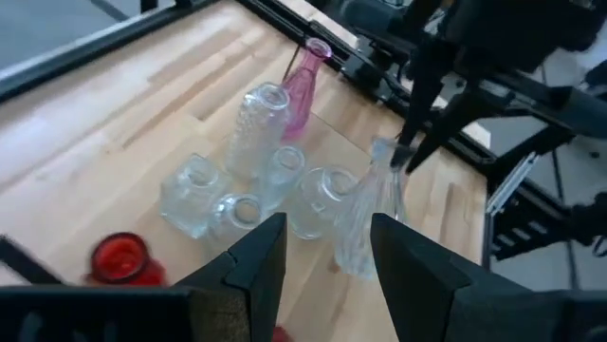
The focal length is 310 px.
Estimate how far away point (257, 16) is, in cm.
69.8
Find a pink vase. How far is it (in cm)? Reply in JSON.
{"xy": [298, 85], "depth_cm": 41.5}
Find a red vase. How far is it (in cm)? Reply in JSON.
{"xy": [123, 264], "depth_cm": 21.1}
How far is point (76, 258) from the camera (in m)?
0.328
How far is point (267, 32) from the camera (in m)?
0.680
